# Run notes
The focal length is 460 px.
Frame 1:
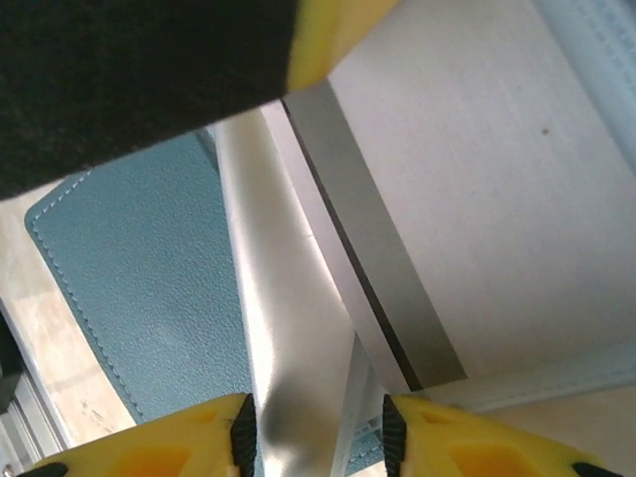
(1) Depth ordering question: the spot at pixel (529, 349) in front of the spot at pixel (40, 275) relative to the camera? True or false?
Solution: True
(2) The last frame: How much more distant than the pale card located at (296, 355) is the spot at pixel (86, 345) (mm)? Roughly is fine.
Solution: The spot at pixel (86, 345) is 91 mm farther back.
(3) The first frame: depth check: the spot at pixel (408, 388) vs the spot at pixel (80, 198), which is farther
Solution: The spot at pixel (80, 198) is more distant.
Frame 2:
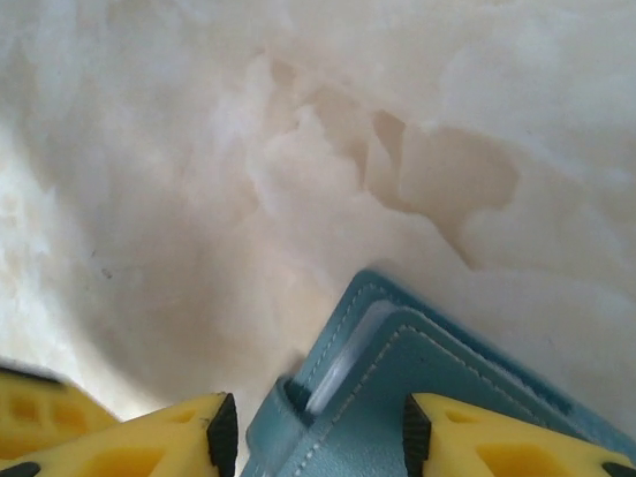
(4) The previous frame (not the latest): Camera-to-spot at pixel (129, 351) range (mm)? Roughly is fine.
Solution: Roughly 161 mm.
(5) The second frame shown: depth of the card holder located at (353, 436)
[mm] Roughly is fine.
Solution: I'd say 95 mm.
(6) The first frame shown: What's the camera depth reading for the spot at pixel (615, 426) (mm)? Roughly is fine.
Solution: Approximately 76 mm.
